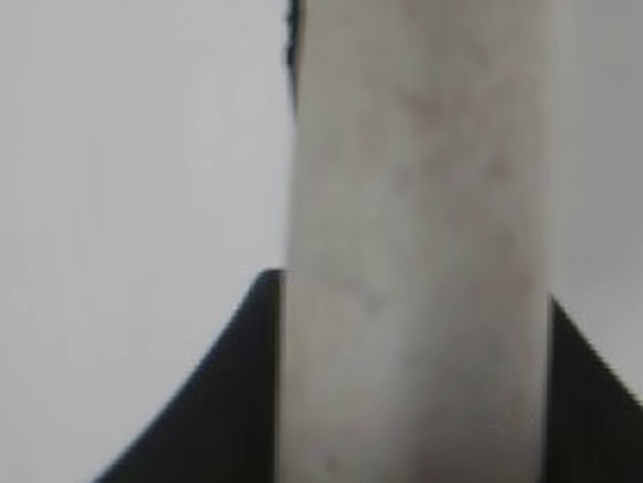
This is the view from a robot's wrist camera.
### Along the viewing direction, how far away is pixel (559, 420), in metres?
Pixel (559, 420) sits about 0.088m away.

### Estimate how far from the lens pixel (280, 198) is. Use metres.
Estimated at 0.225m.

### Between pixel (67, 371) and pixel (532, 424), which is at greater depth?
pixel (67, 371)

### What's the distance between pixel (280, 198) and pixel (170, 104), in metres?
Roughly 0.028m in a straight line.

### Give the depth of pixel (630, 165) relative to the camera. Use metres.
I'd say 0.216m.

